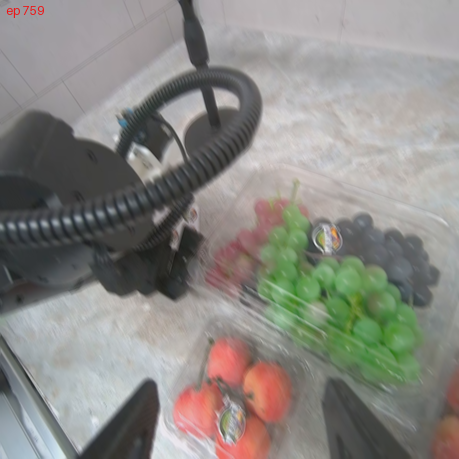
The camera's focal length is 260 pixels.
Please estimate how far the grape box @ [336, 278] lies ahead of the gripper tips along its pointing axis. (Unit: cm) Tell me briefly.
10.7 centimeters forward.
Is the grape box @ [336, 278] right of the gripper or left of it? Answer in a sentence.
I'd say right.
